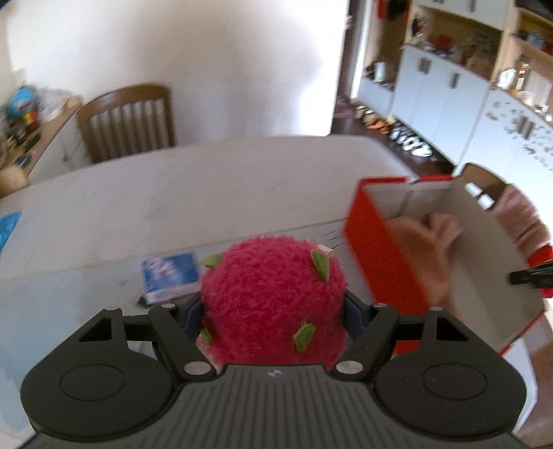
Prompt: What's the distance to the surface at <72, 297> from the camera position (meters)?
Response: Roughly 0.295 meters.

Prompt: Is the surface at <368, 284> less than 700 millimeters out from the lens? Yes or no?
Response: yes

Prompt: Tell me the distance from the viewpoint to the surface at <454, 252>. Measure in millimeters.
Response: About 378 millimeters from the camera.

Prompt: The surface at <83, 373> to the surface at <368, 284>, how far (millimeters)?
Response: Approximately 348 millimeters.

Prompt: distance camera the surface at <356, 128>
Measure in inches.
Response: It's 94.1 inches away.

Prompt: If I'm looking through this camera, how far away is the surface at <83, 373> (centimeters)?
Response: 4.6 centimeters from the camera.

